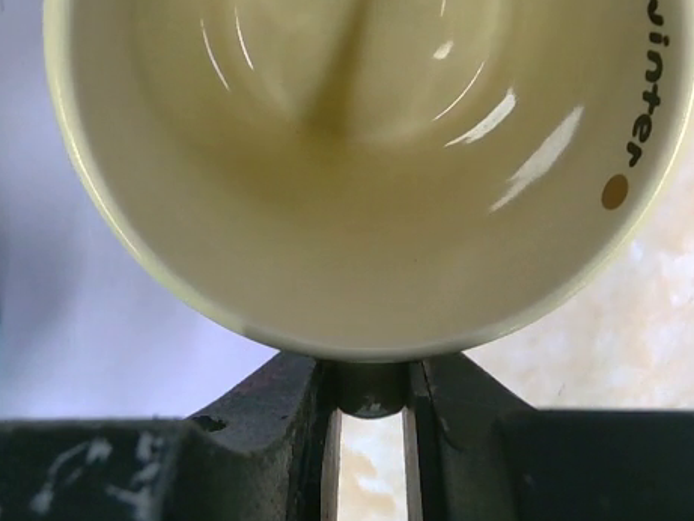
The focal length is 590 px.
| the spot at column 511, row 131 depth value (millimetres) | 121 |
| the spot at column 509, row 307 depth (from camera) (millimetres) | 91 |
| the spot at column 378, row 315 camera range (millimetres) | 98 |
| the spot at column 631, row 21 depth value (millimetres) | 86 |
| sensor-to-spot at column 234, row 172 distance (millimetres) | 117 |
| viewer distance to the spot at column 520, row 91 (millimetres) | 124 |
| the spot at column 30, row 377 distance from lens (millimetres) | 242 |
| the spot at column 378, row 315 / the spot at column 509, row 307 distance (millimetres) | 21 |
